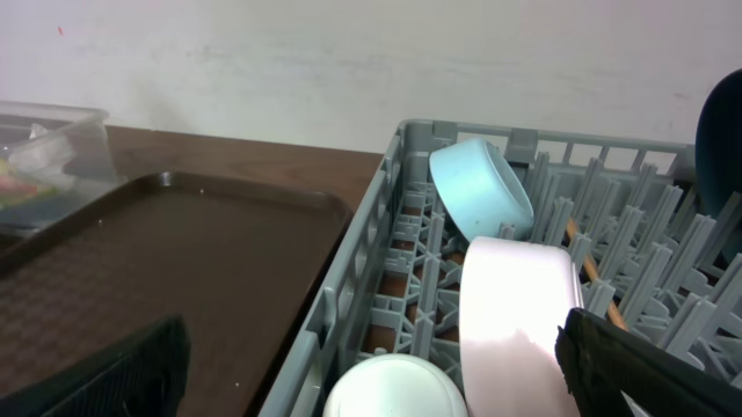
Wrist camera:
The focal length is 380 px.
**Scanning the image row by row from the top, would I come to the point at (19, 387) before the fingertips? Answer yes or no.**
no

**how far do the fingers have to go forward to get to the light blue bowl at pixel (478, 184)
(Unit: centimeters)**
about 22.4 centimeters

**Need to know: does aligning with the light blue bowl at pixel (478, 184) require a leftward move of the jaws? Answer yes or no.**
no

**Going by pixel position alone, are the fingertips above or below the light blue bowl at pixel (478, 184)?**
below

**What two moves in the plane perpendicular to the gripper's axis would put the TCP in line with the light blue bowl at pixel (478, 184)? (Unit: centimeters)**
right 9.1 centimeters / down 4.3 centimeters

